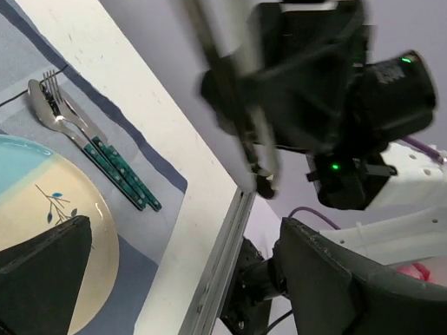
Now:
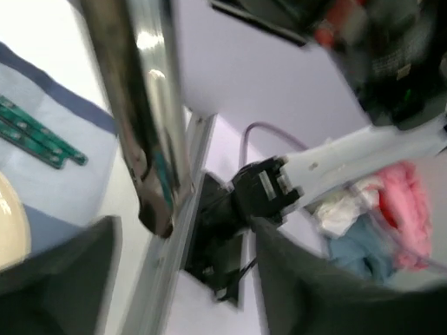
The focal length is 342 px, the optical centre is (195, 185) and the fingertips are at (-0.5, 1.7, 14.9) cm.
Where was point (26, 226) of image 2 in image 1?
[118, 251]
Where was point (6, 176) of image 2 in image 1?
[108, 207]
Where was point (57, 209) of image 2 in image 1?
[137, 243]
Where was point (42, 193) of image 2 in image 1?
[129, 227]
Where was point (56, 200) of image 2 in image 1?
[138, 236]
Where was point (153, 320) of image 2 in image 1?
out of view
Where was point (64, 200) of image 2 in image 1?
[143, 237]
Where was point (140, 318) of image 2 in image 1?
out of view
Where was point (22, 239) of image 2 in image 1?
[114, 260]
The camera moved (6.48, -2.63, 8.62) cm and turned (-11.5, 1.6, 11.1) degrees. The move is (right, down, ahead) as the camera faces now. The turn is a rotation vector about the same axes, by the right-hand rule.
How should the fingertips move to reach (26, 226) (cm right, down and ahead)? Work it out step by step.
Same point in image 1: (118, 251)
Lens distortion: small
Corrected for the turn = (118, 251) rotated by (11.5, -1.6, -11.1) degrees = (117, 196)
Shift in x = 117 - 26 = 91 px
Pixels from centre = 117 - 195 = -78 px
Depth = (focal length * move right - pixels from centre * move ahead) / shift = (342 * 6.48 - (-78) * 8.62) / 91 = (2216.16 - (-672.36)) / 91 = 2888.52 / 91 = 31.7 cm
Right of the camera ≈ -15.8 cm
Down from the camera ≈ 3.9 cm
Offset = (right, down, depth) - fingertips = (-15.8, 3.9, 31.7) - (-0.5, 1.7, 14.9) = (-15.3, 2.2, 16.8) cm
Would the fingertips close on that exact spot? no
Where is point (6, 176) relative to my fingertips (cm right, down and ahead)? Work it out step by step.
Same point in image 1: (108, 207)
Lens distortion: small
Corrected for the turn = (108, 207) rotated by (11.5, -1.6, -11.1) degrees = (97, 156)
Shift in x = 97 - 6 = 91 px
Pixels from centre = 97 - 195 = -98 px
Depth = (focal length * move right - pixels from centre * move ahead) / shift = (342 * 6.48 - (-98) * 8.62) / 91 = (2216.16 - (-844.76)) / 91 = 3060.92 / 91 = 33.6 cm
Right of the camera ≈ -18.8 cm
Down from the camera ≈ -0.9 cm
Offset = (right, down, depth) - fingertips = (-18.8, -0.9, 33.6) - (-0.5, 1.7, 14.9) = (-18.3, -2.6, 18.7) cm
Would the fingertips close on that exact spot? no
